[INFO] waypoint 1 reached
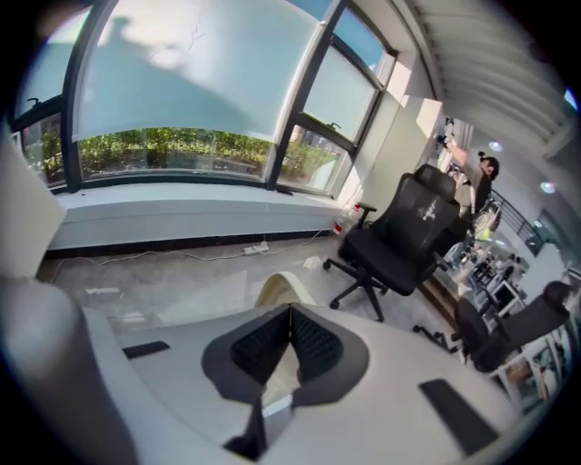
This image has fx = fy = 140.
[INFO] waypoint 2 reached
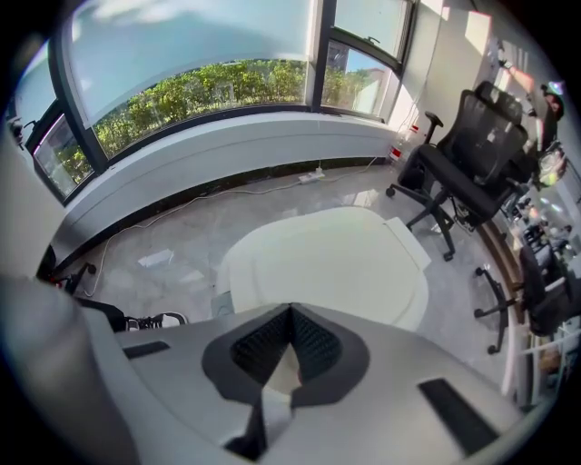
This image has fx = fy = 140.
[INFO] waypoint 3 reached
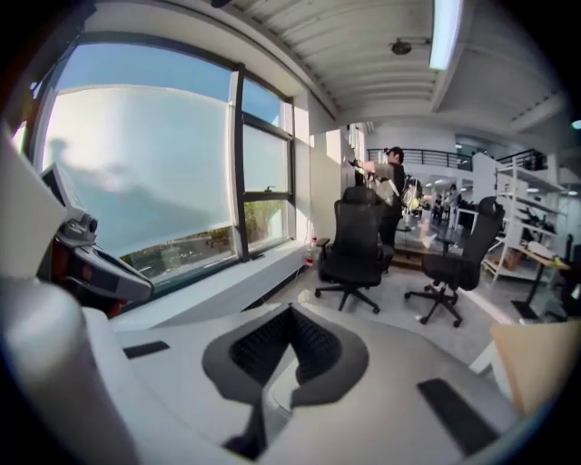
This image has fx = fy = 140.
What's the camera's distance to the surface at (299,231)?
The estimated depth of the surface at (299,231) from the camera is 201.9 cm.
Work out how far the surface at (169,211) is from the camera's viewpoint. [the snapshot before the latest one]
The distance between the lens and the surface at (169,211) is 71.7 cm.
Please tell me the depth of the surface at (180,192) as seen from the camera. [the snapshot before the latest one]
The camera is separated from the surface at (180,192) by 69.6 cm.
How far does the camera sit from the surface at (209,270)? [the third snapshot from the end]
Seen from the camera, the surface at (209,270) lies at a depth of 78.9 cm.
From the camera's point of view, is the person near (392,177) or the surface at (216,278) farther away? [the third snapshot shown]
Comparing how far the surface at (216,278) and the person near (392,177) are from the camera, the farther is the person near (392,177).
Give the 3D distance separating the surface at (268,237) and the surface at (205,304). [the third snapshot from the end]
The surface at (268,237) and the surface at (205,304) are 70.2 cm apart.
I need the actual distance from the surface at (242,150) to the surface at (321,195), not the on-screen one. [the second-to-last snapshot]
As the crow flies, the surface at (242,150) to the surface at (321,195) is 54.7 cm.
